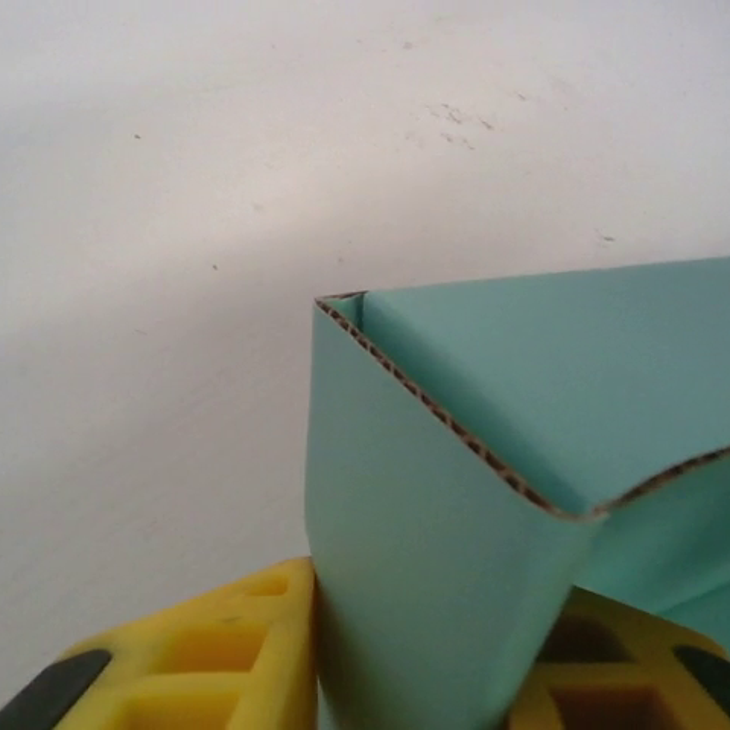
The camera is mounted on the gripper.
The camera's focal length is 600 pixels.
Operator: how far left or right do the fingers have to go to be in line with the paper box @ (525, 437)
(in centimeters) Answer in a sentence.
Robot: The arm's lateral step to align the jaws with the paper box @ (525, 437) is 1.2 centimeters right.
